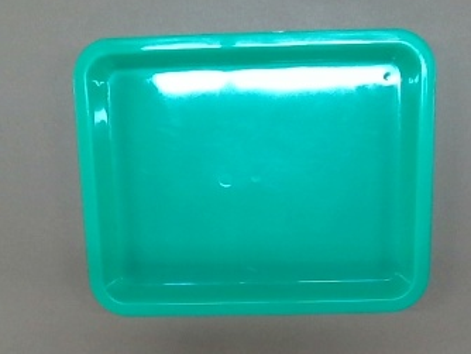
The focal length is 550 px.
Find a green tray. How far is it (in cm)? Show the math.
Position in the image: (258, 172)
Edge pixels: (81, 177), (434, 169)
Span in the image = sqrt((434 - 81)^2 + (177 - 169)^2) = 353 px
True span: about 33.1 cm
Depth = focal length * true span / span in the image = 550 * 33.1 / 353 = 51.6 cm
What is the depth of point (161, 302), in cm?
54.8
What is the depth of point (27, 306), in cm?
57.6
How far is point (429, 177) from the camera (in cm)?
50.8
